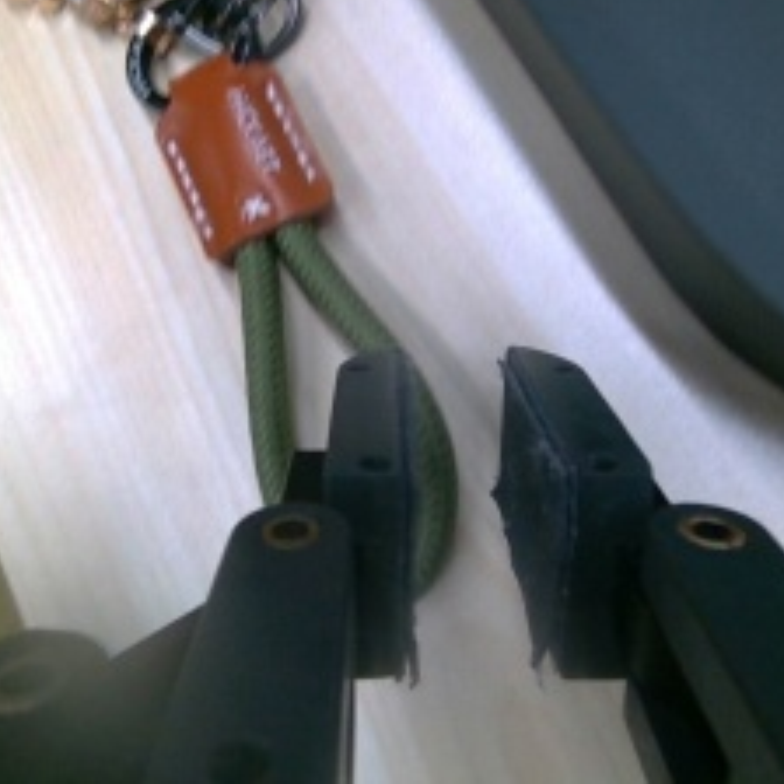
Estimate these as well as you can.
> How far should the jaws open to grab the tag near (243,159)?
A: 1.0in
B: 0.5in
A: 1.0in
> Tell me the distance from the viewpoint to the tag near (243,159).
A: 43.2in
B: 21.5in
C: 5.3in
D: 10.7in
C: 5.3in
